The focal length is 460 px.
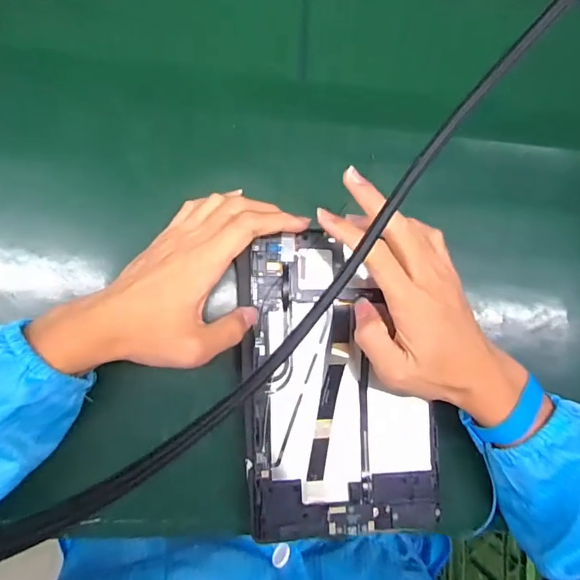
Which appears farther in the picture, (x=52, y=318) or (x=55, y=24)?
(x=55, y=24)

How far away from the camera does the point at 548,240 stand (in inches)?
17.13

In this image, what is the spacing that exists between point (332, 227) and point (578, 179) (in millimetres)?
277

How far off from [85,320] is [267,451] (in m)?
0.17

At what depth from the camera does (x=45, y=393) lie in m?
0.30

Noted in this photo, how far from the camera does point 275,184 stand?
412 mm

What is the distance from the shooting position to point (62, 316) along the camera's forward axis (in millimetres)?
317

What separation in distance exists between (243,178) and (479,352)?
24.7cm

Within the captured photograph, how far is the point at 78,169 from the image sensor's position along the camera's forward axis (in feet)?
1.31

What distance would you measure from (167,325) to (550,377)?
13.59 inches

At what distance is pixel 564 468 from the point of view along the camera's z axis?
0.33m

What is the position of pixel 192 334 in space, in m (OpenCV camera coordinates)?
(-0.068, 0.031, 0.320)

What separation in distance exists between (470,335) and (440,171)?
17.5cm

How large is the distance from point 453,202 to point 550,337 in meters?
0.15

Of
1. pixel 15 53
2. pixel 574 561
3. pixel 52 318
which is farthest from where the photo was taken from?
pixel 15 53

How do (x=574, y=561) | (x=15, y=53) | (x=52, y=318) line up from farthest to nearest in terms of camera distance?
(x=15, y=53) > (x=574, y=561) > (x=52, y=318)

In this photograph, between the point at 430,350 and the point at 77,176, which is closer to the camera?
the point at 430,350

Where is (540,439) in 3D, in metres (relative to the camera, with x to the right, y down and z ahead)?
(0.184, 0.110, 0.337)

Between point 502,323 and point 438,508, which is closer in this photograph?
point 438,508

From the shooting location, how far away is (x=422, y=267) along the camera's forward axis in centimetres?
33.4

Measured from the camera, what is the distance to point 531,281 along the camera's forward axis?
428mm

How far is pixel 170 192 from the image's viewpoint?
410mm

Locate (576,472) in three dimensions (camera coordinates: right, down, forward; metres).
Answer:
(0.204, 0.130, 0.325)
